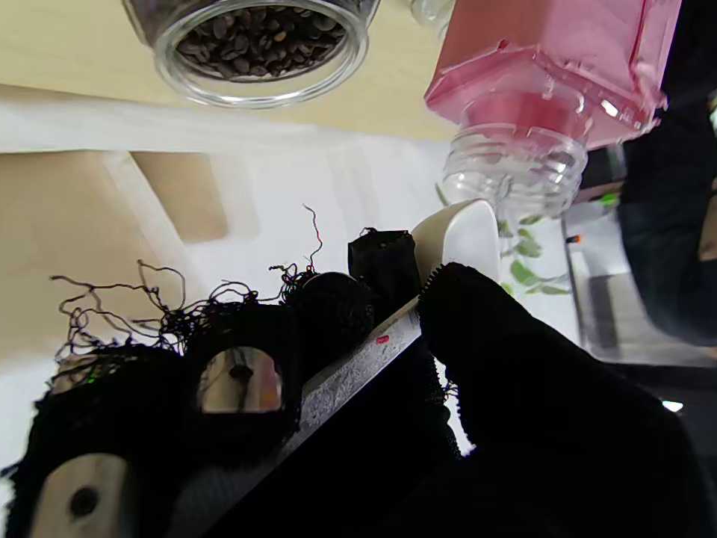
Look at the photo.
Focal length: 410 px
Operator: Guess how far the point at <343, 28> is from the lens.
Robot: About 7.3 inches
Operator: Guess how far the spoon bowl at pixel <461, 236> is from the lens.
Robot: About 5.0 inches
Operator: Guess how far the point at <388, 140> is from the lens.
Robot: About 30.6 inches
